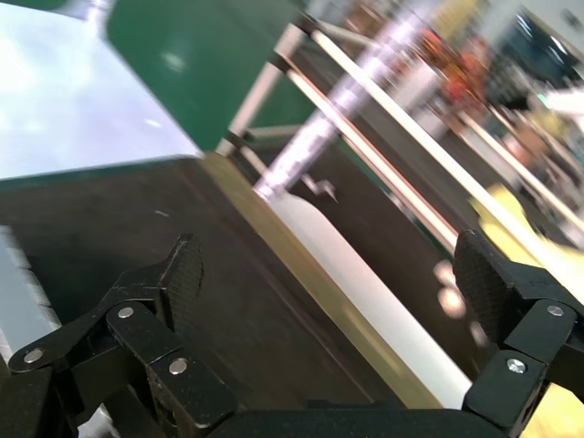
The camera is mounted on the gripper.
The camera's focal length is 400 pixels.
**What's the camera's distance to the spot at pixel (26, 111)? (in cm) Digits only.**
51.9

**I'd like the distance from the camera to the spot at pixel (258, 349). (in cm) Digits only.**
29.8

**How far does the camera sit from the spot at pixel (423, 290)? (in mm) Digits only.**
1345

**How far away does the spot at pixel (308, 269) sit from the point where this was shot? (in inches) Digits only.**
15.2

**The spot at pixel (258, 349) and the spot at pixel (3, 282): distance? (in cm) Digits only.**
16.7

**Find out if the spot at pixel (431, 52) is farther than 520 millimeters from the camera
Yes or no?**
yes

